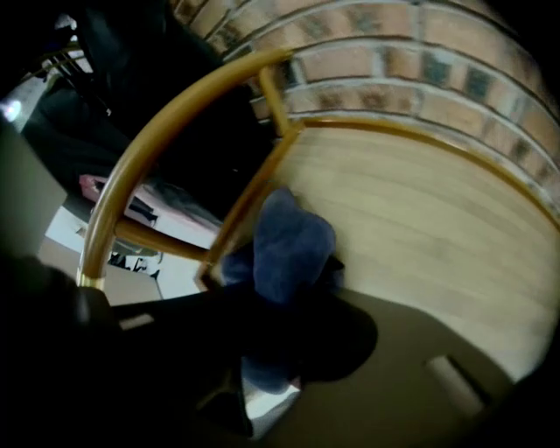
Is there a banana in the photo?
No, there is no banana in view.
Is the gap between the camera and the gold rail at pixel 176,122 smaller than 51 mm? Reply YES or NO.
NO
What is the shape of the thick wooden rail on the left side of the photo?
It is curved, like an arc.
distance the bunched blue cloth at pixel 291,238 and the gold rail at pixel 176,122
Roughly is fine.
approximately 126 mm
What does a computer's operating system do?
It manages the computer's hardware and lets other programs run on it.
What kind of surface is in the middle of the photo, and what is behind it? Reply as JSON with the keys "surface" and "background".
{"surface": "a pale, flat surface with a wooden edge", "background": "a brick wall"}
